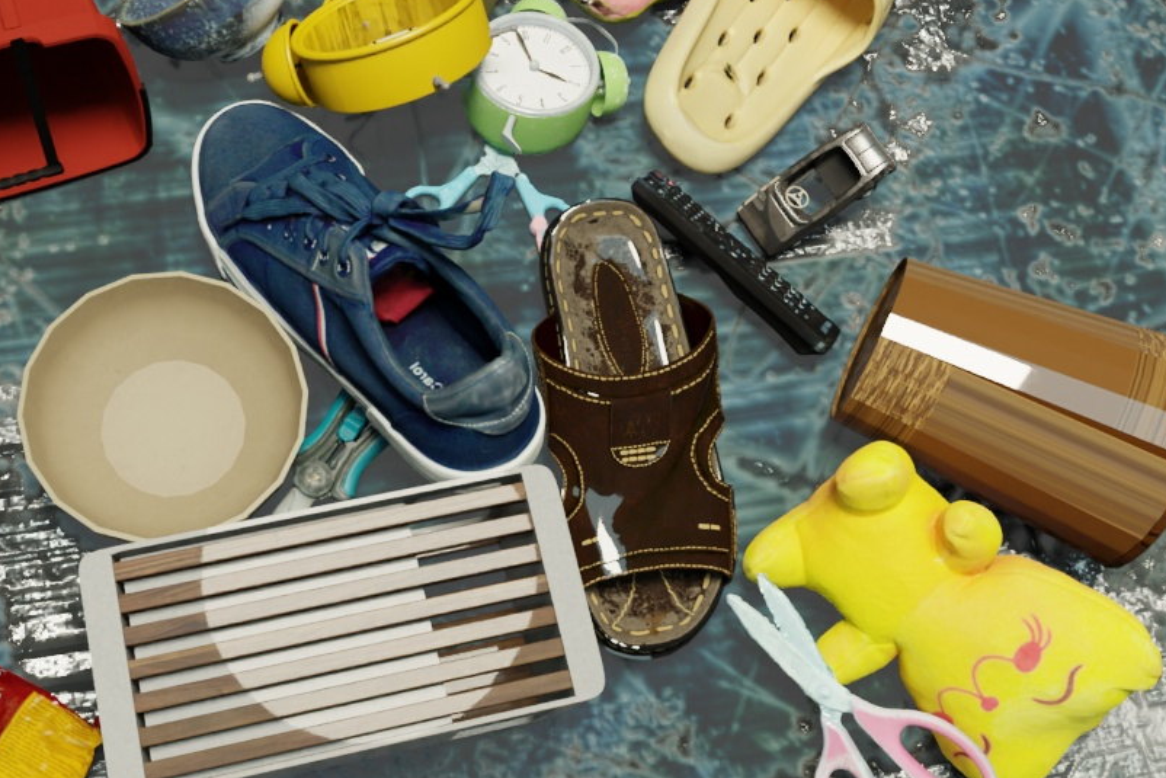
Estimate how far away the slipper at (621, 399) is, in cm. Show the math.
Edges: (600, 198), (670, 652)
Real span across the line of sight ≈ 25.4 cm
Apparent span = √((670 - 600)² + (652 - 198)²) = 459 px
Focal length ≈ 1330 px
Distance from the camera = focal length · real span / apparent span = 1330 · 25.4 / 459 = 73.6 cm
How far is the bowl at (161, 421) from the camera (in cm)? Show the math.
Edges: (17, 405), (306, 405)
Real span across the line of sight ≈ 15.9 cm
Apparent span = 306 - 17 = 289 px
Distance from the camera = focal length · real span / apparent span = 1330 · 15.9 / 289 = 73.2 cm
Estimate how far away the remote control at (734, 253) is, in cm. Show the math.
Edges: (638, 179), (829, 350)
Real span across the line of sight ≈ 15.3 cm
Apparent span = √((829 - 638)² + (350 - 179)²) = 256 px
Distance from the camera = focal length · real span / apparent span = 1330 · 15.3 / 256 = 79.5 cm
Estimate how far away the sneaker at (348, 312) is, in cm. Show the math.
Edges: (214, 112), (545, 445)
Real span across the line of sight ≈ 25.2 cm
Apparent span = √((545 - 214)² + (445 - 112)²) = 470 px
Distance from the camera = focal length · real span / apparent span = 1330 · 25.2 / 470 = 71.3 cm
